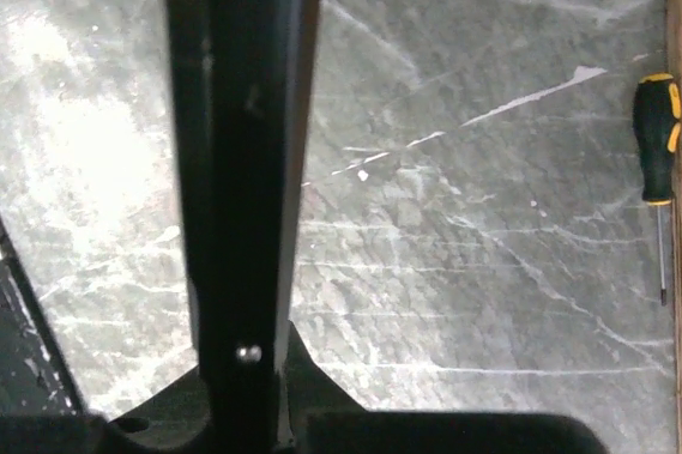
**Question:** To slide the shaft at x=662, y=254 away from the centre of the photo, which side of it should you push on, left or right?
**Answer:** left

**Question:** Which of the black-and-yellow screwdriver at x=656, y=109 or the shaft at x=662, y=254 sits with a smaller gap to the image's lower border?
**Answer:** the shaft

